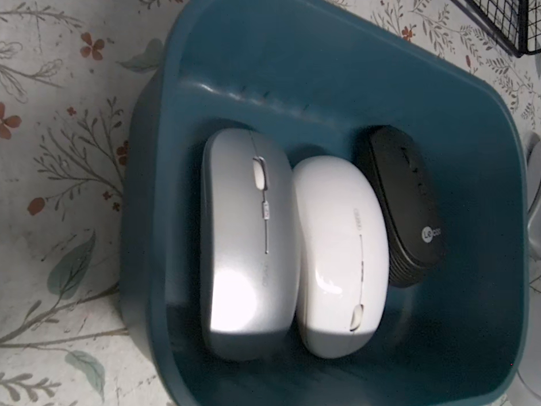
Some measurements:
> Guess how far the spot at pixel [361, 205] is from the lens. Tell me briefly.
Somewhere near 23 centimeters.
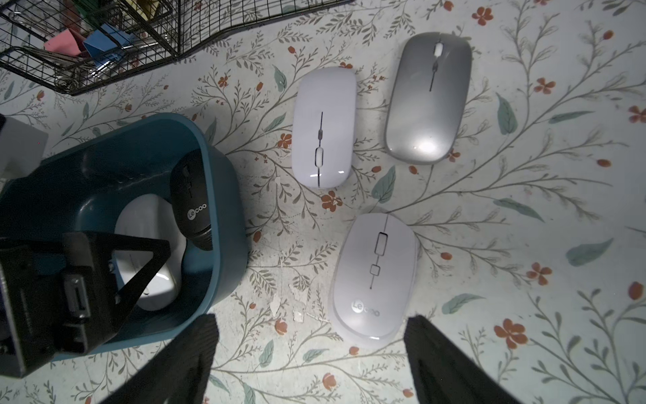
> Guess how far the spot at pixel [441, 196] is from the lens. Tell me briefly.
Somewhere near 19 centimeters.
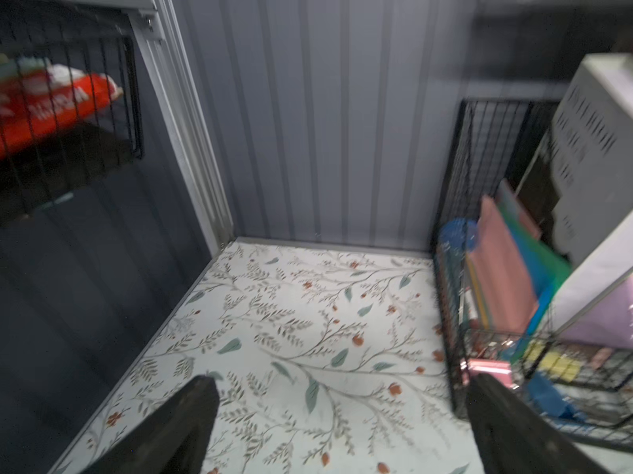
> Guess how far the spot at pixel [91, 414] is from the lens. Tell me briefly.
Somewhere near 36 centimeters.
